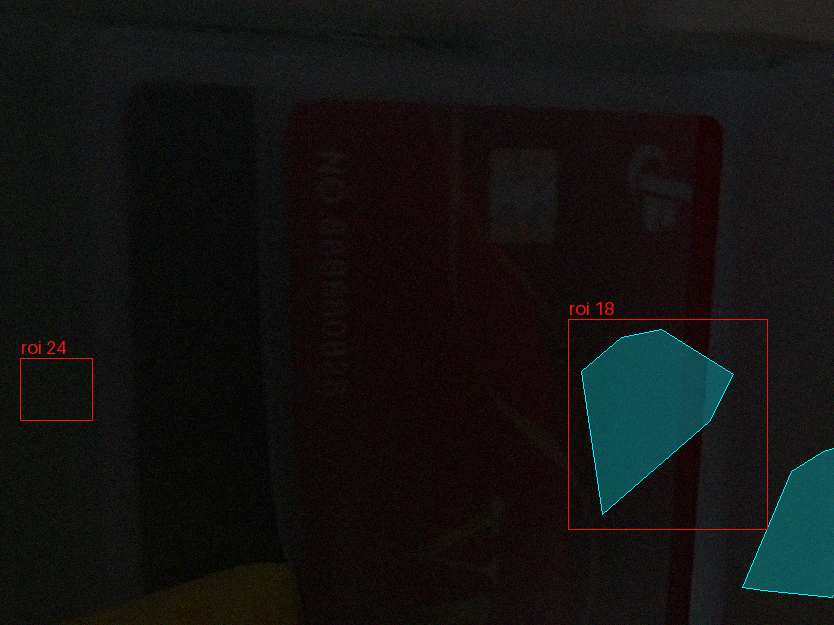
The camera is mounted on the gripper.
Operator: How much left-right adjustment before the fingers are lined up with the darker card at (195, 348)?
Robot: Something like 35 millimetres left.
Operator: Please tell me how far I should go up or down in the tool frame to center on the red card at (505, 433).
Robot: Target offset 16 millimetres up.
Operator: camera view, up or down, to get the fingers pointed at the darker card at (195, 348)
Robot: Up, in its own frame.
